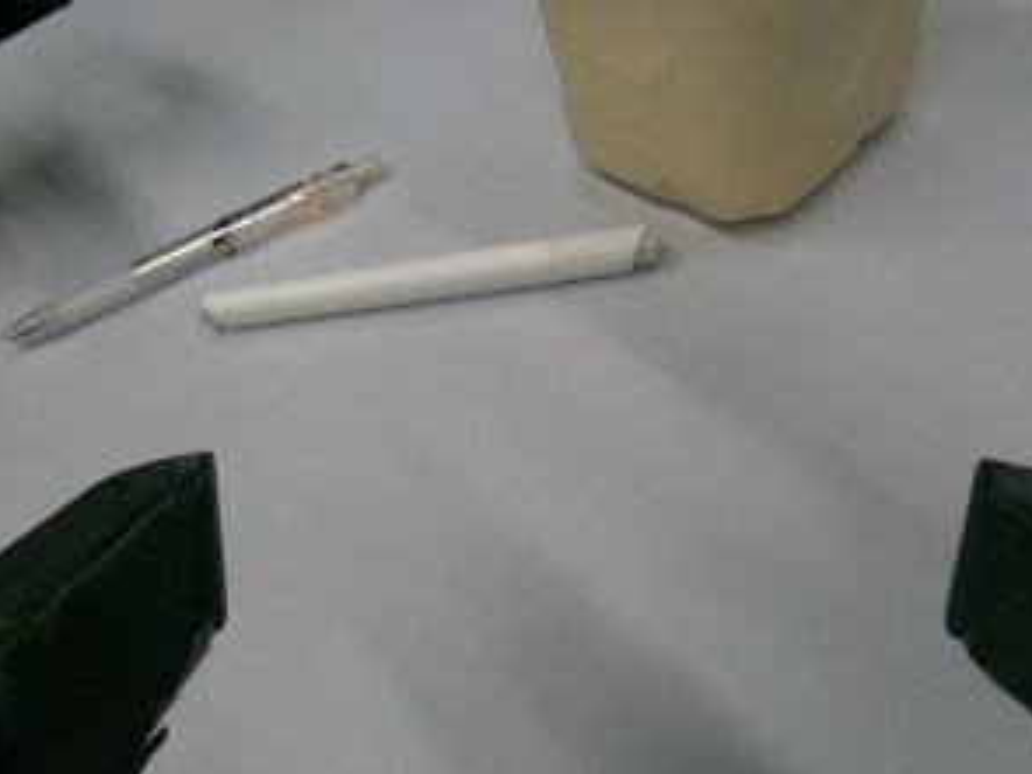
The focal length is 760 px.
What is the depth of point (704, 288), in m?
0.205
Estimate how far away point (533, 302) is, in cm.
21.9
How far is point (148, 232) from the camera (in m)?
0.297
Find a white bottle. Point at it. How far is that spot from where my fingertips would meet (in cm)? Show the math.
Where the fingertips would meet: at (566, 464), depth ~ 11.2 cm
White bottle: at (732, 96), depth ~ 17.4 cm
Forward = object depth - fingertip depth = 17.4 - 11.2 = 6.2 cm
Right of the fingertips ~ 4.3 cm
Down from the fingertips ~ -8.1 cm
Total distance = sqrt(forward**2 + right**2 + down**2) = sqrt(6.2**2 + 4.3**2 + (-8.1)**2) = 11.1 cm
